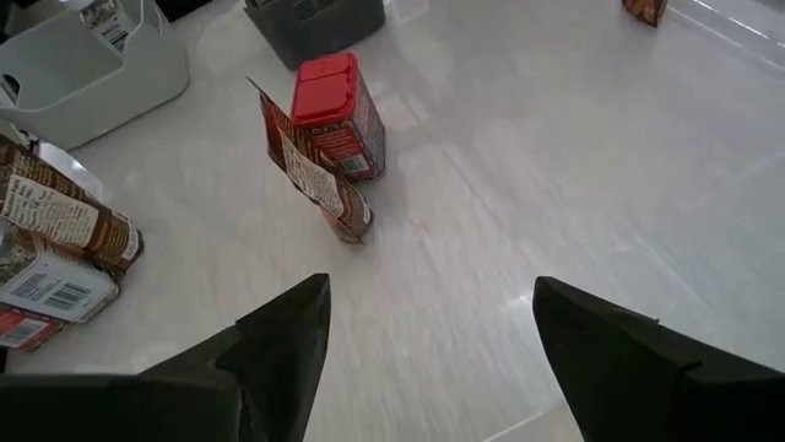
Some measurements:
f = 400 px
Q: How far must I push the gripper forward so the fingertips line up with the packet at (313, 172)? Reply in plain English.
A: Looking down the gripper's axis, the fingertips are behind the packet at (313, 172) by 16.1 centimeters.
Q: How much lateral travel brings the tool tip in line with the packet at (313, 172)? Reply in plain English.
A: Laterally, the packet at (313, 172) lies away from the gripper tips by 6.6 centimeters to the left.
